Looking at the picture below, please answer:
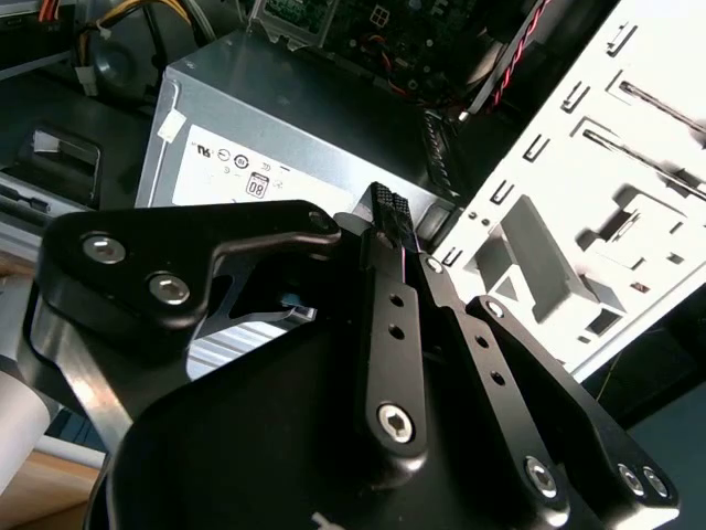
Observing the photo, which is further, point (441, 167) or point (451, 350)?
point (441, 167)

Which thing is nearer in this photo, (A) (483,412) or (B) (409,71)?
(A) (483,412)

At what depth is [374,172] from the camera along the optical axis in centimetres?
19.8

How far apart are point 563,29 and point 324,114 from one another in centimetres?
10.9

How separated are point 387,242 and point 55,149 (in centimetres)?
17.5

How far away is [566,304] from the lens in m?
0.254

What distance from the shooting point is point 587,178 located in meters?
0.356

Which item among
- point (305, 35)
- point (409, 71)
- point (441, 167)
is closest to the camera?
point (441, 167)

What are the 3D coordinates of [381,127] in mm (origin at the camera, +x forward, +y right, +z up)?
(243, 16, 75)

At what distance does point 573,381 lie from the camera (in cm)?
10.6

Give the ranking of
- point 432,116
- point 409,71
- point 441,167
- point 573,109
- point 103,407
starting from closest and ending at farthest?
1. point 103,407
2. point 573,109
3. point 441,167
4. point 409,71
5. point 432,116

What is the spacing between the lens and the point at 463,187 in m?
0.227

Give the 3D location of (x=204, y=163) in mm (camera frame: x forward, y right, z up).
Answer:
(199, -67, 45)

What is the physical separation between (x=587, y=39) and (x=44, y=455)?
1.108 meters

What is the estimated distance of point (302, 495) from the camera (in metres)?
0.058

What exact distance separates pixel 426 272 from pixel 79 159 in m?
0.177

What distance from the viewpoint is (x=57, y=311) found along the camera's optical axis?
70mm

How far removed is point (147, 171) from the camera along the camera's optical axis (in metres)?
0.203

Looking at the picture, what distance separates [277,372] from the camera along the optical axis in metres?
0.075

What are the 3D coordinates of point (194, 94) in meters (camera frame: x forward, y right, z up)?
(0.182, -0.066, 0.070)

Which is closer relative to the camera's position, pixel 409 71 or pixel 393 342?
pixel 393 342

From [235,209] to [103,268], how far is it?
3.7 cm

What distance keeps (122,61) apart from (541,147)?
0.300 m
